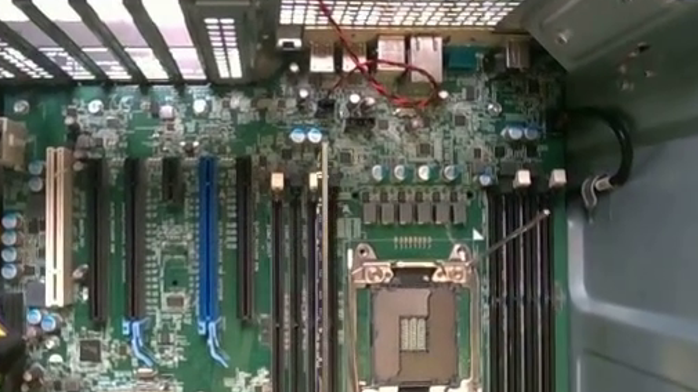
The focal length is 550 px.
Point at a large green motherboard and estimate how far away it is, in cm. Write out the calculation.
Pixel: (177, 334)
Opposite edges: (3, 271), (564, 271)
Size in the image = 564 - 3 = 561 px
Real size ≈ 31.9 cm
Distance = focal length · real size / size in the image = 550 · 31.9 / 561 = 31.3 cm
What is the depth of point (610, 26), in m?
0.22
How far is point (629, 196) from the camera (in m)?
0.27
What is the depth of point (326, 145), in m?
0.31
